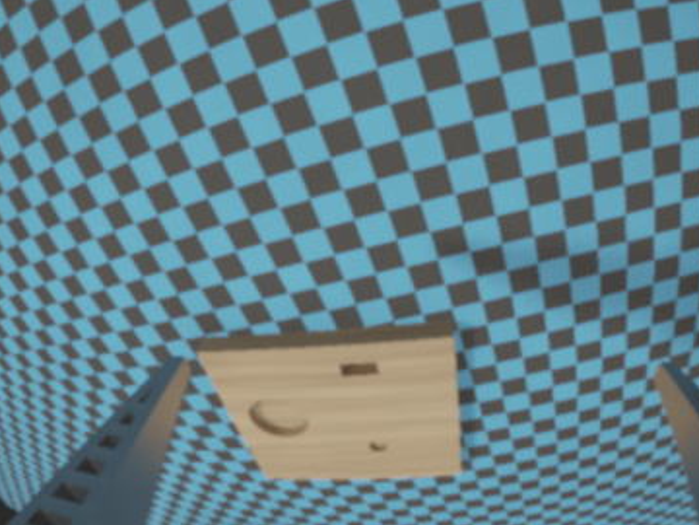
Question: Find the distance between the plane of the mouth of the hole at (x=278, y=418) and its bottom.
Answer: 0.5 centimetres.

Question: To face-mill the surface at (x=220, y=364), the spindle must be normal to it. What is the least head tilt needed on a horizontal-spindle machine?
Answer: 90 degrees.

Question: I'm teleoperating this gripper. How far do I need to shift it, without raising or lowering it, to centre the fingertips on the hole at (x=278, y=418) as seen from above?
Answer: 11.5 centimetres.

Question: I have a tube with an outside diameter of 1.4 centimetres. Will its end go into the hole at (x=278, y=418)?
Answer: Yep.

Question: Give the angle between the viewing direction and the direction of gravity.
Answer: 35 degrees.

